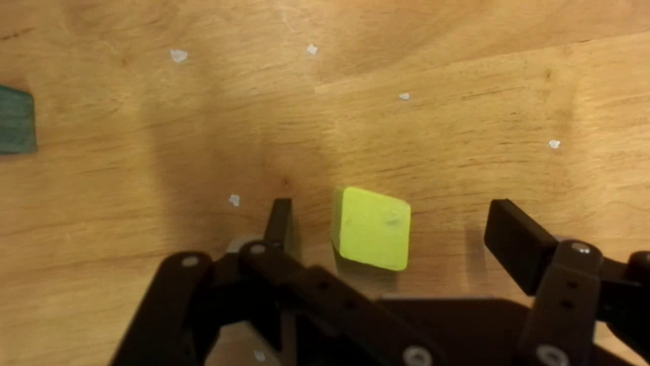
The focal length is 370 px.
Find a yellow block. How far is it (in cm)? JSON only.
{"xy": [371, 222], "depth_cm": 17.1}
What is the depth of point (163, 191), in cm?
18.8
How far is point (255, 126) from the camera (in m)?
0.190
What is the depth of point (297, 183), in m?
0.191
